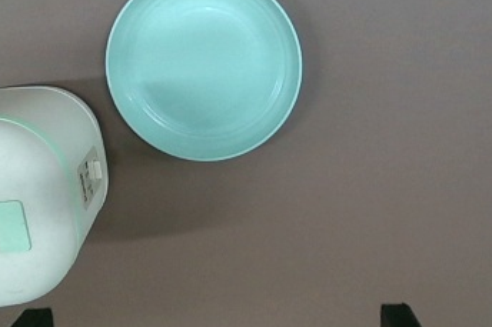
how to center the jaws on the green plate @ (202,53)? left or right, up or down, how much
In mm, please. Answer in a sentence.

Getting the TCP in line with the green plate @ (202,53) takes 51 millimeters left and 58 millimeters up.

How far ahead of the fingertips is the button @ (9,217), measured along the gripper's pointing direction in mm? Answer in a sentence.

Only counting the approach direction, the button @ (9,217) is forward of the fingertip plane by 265 millimeters.

What forward advance puts the fingertips level with the green plate @ (202,53) in mm? Answer in a sentence.

For the fingertips to be even with the green plate @ (202,53), the arm must advance 433 millimeters.

left or right of the jaws: the button @ (9,217)
Answer in a sentence.

To line up with the button @ (9,217), the gripper must shift left.

